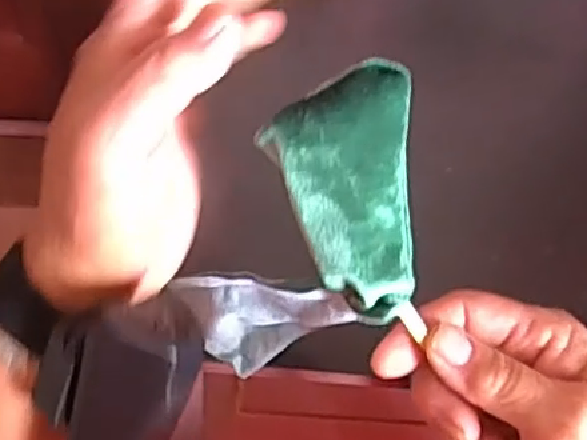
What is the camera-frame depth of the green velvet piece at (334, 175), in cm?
25.8
